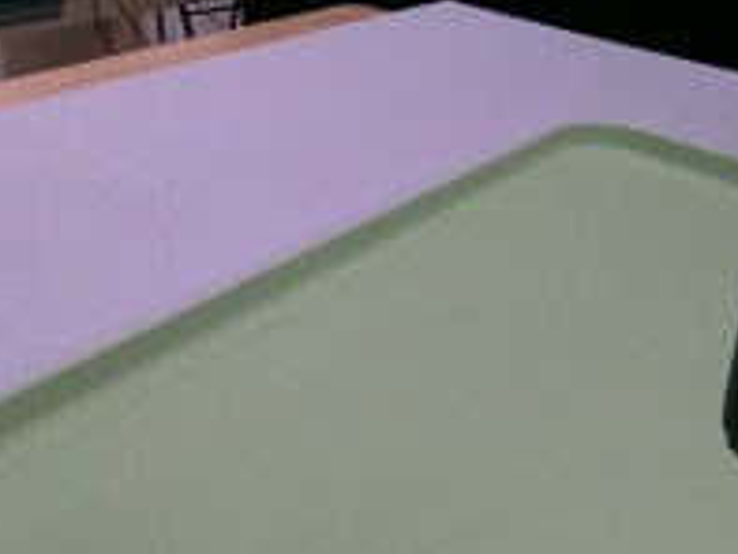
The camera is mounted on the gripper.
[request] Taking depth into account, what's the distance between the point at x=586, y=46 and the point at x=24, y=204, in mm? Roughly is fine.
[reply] My estimate is 439 mm.
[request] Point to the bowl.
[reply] There isn't a bowl in this view.
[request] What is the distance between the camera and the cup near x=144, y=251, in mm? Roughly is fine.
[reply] I can't see the cup here.
